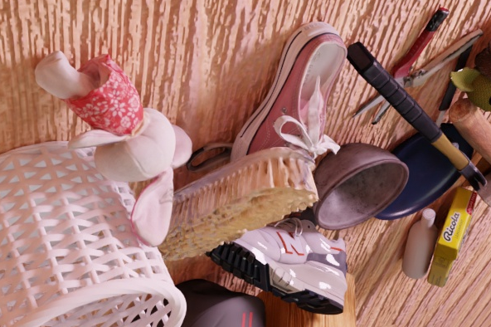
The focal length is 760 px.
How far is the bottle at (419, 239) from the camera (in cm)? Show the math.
Edge pixels: (430, 208), (410, 278)
Real size parallel to the image plane ≈ 13.1 cm
Apparent size = √((430 - 410)² + (278 - 208)²) = 73 px
Depth = focal length · real size / apparent size = 760 · 13.1 / 73 = 136.4 cm
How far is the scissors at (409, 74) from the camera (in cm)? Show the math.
Edge pixels: (443, 8), (354, 117)
Real size parallel to the image plane ≈ 17.9 cm
Apparent size = √((443 - 354)² + (117 - 8)²) = 141 px
Depth = focal length · real size / apparent size = 760 · 17.9 / 141 = 96.5 cm
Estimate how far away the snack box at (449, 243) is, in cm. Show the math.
Edge pixels: (469, 189), (433, 285)
Real size parallel to the image plane ≈ 18.4 cm
Apparent size = √((469 - 433)² + (285 - 189)²) = 103 px
Depth = focal length · real size / apparent size = 760 · 18.4 / 103 = 135.8 cm
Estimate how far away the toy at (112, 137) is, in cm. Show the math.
Edge pixels: (41, 59), (169, 229)
Real size parallel to the image plane ≈ 20.1 cm
Apparent size = √((169 - 41)² + (229 - 59)²) = 213 px
Depth = focal length · real size / apparent size = 760 · 20.1 / 213 = 71.7 cm
